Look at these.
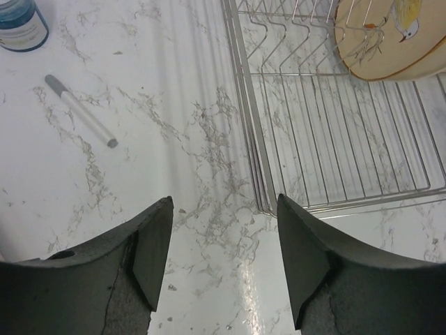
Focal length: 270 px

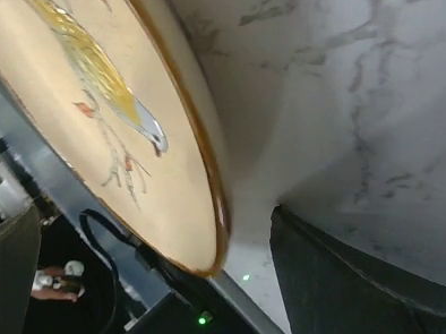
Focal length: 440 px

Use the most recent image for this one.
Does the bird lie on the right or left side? Left.
